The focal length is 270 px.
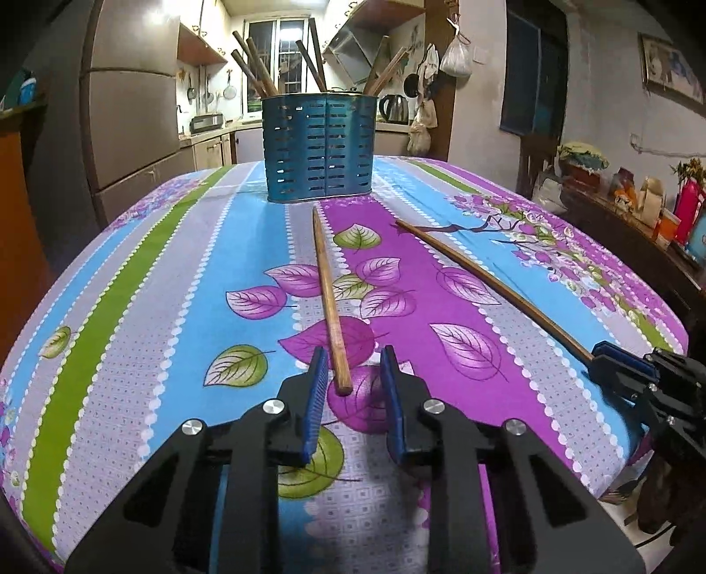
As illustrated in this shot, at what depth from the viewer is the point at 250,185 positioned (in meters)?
0.391

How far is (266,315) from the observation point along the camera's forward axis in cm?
15.6

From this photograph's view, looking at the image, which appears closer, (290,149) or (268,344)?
(268,344)

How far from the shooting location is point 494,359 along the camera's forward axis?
131 millimetres

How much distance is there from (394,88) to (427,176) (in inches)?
68.40

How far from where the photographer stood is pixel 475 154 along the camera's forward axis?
1277mm

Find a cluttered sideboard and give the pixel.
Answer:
[631,203]

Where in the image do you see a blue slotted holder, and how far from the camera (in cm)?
(319, 149), 29.6 cm

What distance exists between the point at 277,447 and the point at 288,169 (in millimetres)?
311

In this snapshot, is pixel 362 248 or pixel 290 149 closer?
pixel 362 248

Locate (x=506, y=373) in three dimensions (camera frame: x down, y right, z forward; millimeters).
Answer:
(43, 80, 123)

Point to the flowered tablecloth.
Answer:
[132, 282]

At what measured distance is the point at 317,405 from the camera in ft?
0.292

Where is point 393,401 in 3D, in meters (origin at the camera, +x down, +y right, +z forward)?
(0.035, 0.013, 0.082)

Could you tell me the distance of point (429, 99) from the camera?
1.132 meters

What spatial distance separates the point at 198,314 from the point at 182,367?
0.142 feet

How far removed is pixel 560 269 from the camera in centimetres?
21.5

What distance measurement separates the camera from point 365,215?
286 mm

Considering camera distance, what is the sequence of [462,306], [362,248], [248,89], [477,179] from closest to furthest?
[462,306], [362,248], [477,179], [248,89]

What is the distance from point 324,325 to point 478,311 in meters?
0.097
